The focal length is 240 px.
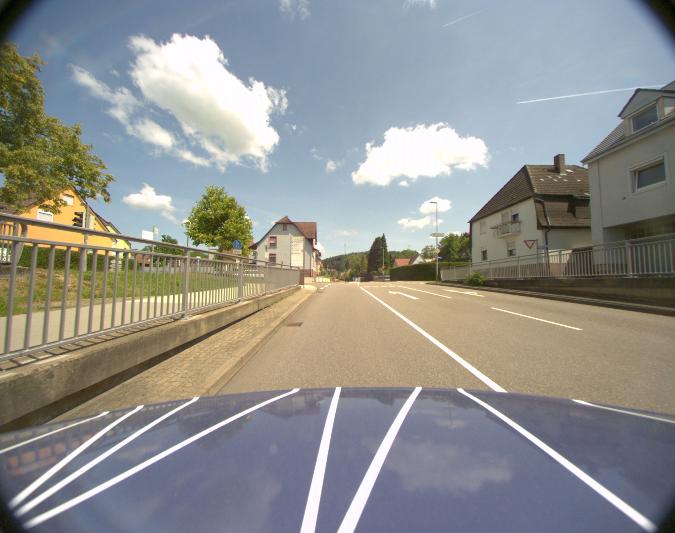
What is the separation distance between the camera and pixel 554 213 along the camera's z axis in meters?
18.4

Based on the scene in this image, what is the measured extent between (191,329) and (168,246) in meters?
61.4

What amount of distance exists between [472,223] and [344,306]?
22.8 meters

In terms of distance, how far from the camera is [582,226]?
18.2 m

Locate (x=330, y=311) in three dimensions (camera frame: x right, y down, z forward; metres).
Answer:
(-0.35, 1.66, 9.36)

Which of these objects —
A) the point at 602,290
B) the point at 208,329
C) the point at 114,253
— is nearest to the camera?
the point at 114,253

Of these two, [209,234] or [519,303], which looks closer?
[519,303]

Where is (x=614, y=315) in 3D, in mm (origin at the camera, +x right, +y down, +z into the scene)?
(8663, 1463, 7444)

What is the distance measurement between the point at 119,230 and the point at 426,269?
58732mm

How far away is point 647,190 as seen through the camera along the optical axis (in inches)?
487

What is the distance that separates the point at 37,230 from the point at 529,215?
4406 cm

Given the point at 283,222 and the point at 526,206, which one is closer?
the point at 526,206

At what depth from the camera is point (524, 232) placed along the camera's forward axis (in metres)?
19.8

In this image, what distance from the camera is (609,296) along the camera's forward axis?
8730 millimetres

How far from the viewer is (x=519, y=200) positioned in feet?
66.8

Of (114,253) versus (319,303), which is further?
(319,303)

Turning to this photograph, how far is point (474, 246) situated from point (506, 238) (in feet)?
17.3

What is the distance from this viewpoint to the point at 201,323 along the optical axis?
4.70 meters

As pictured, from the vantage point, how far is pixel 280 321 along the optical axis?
7.06 metres

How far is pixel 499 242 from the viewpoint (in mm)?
22757

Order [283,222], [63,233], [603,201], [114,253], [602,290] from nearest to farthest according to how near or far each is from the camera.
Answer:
[114,253]
[602,290]
[603,201]
[63,233]
[283,222]

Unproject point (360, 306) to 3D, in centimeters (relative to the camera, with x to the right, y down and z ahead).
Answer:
(96, 167, 1055)

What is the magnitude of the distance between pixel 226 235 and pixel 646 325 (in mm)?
21973
